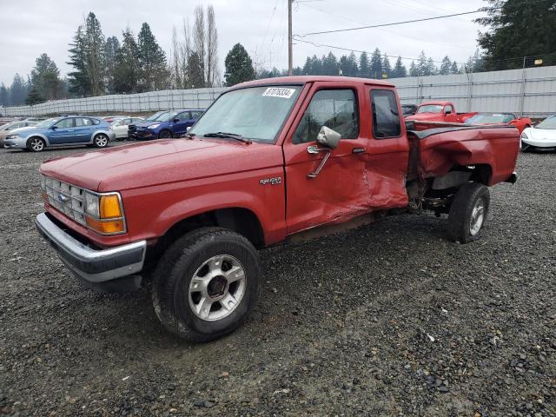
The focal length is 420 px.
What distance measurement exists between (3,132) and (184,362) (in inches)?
917

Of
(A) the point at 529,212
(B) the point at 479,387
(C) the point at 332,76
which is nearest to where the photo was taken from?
(B) the point at 479,387

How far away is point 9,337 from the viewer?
3408 millimetres

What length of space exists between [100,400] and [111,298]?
152cm

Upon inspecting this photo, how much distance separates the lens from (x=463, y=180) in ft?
19.0

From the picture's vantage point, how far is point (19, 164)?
1393cm

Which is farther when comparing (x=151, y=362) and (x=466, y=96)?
(x=466, y=96)

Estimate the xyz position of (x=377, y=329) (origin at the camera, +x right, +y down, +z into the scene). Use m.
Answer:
(0.82, 1.00, 3.45)

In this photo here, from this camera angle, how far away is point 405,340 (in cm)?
329

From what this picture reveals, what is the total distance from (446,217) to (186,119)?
54.1 ft

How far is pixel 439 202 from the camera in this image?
550 centimetres

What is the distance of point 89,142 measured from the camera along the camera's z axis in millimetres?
19047

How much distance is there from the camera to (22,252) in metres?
5.34

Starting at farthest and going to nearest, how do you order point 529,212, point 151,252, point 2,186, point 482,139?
point 2,186
point 529,212
point 482,139
point 151,252

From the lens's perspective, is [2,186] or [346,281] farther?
[2,186]

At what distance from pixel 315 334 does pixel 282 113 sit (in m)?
1.93

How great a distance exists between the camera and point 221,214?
352 cm

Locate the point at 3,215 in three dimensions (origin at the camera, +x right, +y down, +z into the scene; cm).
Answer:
(-468, 13, 715)

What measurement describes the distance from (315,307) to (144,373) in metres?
1.58

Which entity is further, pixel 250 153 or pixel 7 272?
pixel 7 272

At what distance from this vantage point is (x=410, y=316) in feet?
12.0

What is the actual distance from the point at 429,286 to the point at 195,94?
39013mm

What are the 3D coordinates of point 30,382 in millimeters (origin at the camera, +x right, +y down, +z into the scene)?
(-1680, 1184, 2854)
